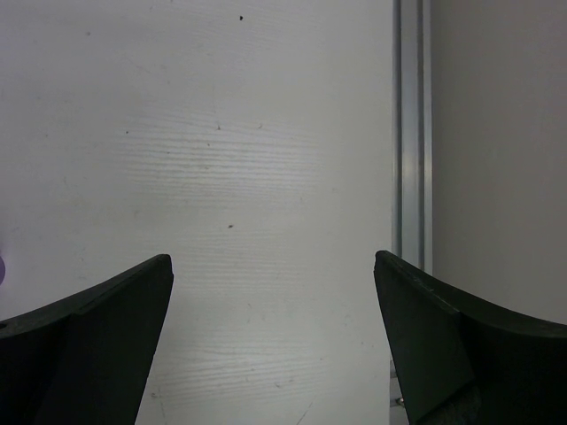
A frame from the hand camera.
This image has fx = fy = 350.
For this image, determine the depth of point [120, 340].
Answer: Depth: 10 cm.
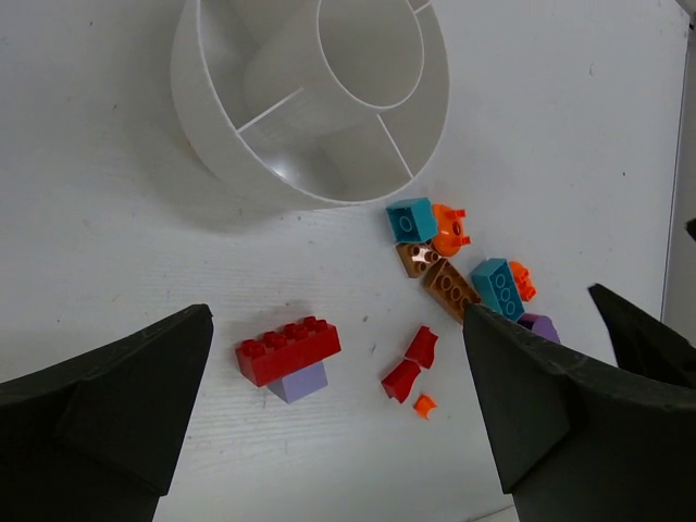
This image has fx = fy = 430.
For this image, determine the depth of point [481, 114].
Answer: Depth: 41 cm.
